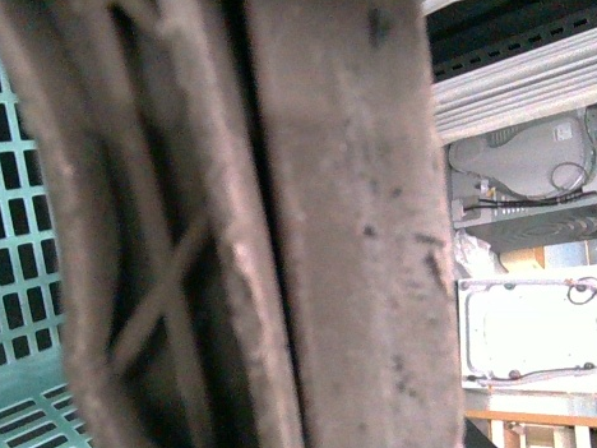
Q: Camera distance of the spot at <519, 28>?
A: Approximately 68.2cm.
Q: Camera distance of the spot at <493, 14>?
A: Approximately 69.3cm.
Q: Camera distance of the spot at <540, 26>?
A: Approximately 66.7cm.
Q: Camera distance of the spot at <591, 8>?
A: Approximately 63.9cm.
